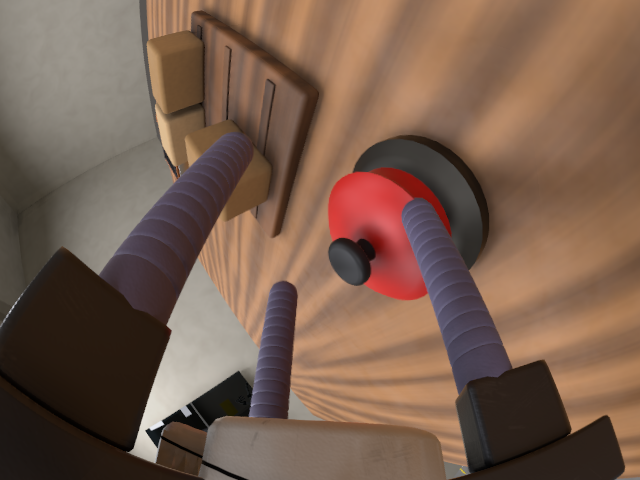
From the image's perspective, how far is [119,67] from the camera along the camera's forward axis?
3752mm

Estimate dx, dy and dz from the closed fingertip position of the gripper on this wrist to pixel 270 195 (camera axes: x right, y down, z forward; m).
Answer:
(-0.051, -0.038, 0.162)

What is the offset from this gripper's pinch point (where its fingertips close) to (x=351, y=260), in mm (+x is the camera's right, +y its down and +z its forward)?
(19, 21, -2)

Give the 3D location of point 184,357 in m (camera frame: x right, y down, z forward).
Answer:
(-2.180, 1.890, 3.899)

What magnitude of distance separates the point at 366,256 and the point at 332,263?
0.024 meters

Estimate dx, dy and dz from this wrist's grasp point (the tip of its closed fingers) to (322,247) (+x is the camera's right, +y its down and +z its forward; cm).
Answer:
(0.6, 1.9, 16.7)

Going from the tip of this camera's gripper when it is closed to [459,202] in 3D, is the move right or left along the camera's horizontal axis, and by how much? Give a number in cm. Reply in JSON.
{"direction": "right", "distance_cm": 7.7}

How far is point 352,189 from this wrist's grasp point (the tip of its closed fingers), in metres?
0.026

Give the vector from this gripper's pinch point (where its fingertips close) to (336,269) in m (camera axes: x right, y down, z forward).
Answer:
(0.013, 0.027, 0.014)

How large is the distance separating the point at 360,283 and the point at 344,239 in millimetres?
25

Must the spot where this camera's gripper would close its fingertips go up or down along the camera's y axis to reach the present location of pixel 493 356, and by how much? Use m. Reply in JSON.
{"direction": "down", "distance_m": 0.041}

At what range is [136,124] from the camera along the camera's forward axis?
5.123 meters

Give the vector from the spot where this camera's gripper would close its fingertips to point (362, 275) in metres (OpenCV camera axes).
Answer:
(0.025, 0.028, -0.001)

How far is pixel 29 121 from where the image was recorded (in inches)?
115.23

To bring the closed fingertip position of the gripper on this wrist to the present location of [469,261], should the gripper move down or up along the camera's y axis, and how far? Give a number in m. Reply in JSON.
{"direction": "down", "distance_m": 0.023}

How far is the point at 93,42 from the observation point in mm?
2934

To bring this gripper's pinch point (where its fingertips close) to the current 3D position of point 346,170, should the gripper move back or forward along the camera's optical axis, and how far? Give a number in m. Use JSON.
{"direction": "forward", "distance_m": 0.077}

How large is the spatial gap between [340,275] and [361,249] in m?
0.024

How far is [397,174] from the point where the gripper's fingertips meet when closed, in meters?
0.051

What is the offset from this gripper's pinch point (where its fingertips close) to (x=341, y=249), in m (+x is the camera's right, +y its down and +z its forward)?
(0.014, 0.015, 0.001)
